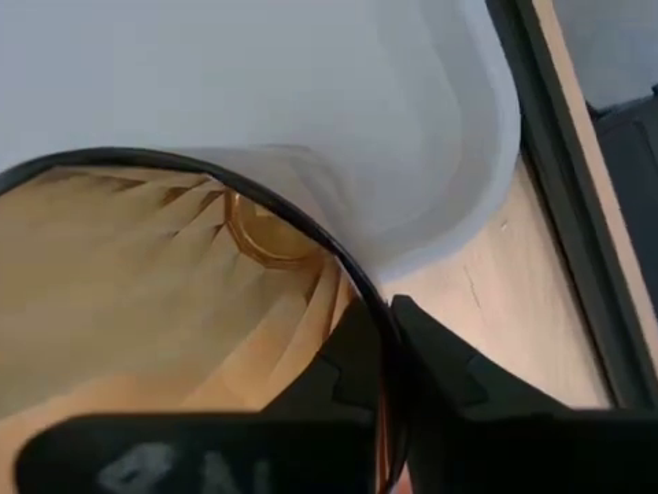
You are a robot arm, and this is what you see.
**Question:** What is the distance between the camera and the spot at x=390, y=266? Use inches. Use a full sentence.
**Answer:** The spot at x=390, y=266 is at a depth of 9.0 in.

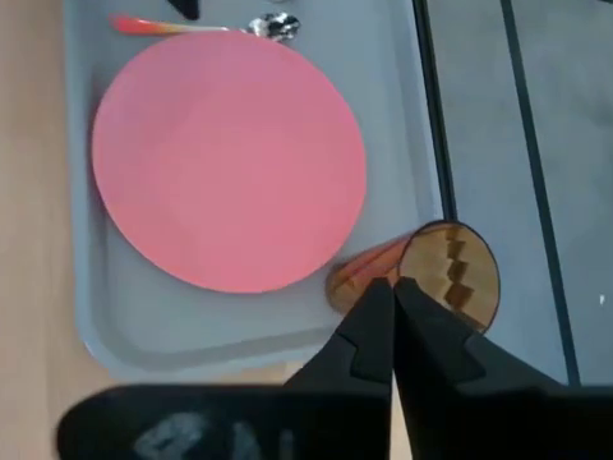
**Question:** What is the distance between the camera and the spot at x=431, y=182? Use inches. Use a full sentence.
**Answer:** The spot at x=431, y=182 is at a depth of 18.3 in.

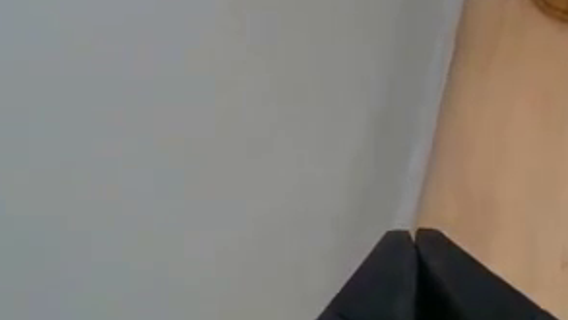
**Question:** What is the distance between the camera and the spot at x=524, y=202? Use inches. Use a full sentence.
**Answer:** The spot at x=524, y=202 is at a depth of 13.1 in.

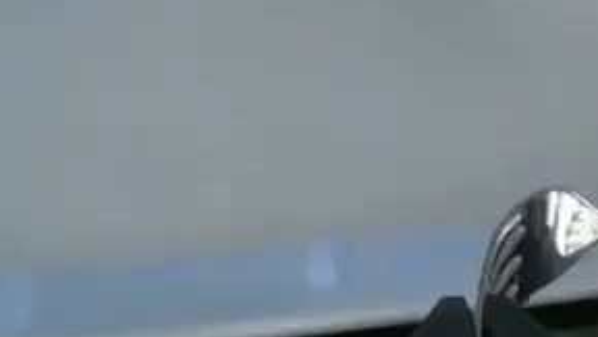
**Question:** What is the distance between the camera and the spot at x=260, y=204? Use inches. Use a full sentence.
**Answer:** The spot at x=260, y=204 is at a depth of 8.1 in.

